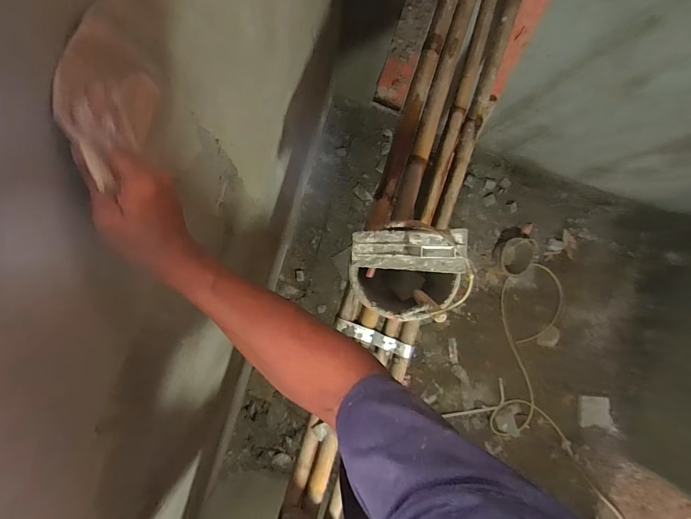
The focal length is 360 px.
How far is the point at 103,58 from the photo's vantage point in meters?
0.294

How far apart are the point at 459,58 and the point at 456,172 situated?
1.116ft

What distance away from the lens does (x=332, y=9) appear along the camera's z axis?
4.264 feet

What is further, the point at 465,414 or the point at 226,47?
the point at 465,414

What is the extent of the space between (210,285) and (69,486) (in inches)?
14.12

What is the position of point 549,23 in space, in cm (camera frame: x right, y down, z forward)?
(74.3, -85.8, 130.2)

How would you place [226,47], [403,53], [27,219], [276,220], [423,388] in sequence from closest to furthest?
[27,219]
[226,47]
[403,53]
[276,220]
[423,388]

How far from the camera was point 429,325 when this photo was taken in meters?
2.529

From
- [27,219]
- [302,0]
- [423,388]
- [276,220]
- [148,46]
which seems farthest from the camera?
[423,388]

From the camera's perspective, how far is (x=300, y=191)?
2.228m

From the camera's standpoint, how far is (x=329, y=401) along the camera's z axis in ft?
1.133

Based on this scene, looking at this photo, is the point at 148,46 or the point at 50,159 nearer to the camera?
the point at 50,159

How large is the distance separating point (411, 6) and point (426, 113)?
11.68 inches

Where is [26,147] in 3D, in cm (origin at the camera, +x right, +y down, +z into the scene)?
(-23.4, -8.2, 26.3)

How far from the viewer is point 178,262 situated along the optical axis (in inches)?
13.07

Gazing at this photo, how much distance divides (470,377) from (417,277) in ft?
5.692

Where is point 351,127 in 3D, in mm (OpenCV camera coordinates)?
(40, -857, 2336)

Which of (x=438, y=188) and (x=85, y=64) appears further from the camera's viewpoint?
(x=438, y=188)

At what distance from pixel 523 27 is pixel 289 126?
81.3cm

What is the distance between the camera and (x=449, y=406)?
2419 millimetres

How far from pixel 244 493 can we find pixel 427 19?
2268 mm

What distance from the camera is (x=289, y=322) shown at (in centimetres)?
34.7

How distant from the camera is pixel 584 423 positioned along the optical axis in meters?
2.303
